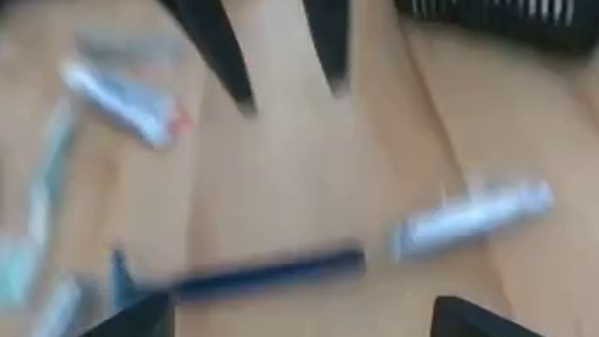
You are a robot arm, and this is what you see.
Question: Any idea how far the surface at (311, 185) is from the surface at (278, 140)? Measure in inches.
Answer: Around 1.7 inches, point to point.

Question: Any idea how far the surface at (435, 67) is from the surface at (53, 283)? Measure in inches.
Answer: Around 10.0 inches, point to point.

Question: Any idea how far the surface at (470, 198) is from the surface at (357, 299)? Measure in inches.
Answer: Around 3.1 inches, point to point.

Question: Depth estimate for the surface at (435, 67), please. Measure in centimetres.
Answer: Roughly 36.3 centimetres.

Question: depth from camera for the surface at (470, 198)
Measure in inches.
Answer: I'd say 10.9 inches.

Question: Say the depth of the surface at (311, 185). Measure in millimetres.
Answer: About 296 millimetres.

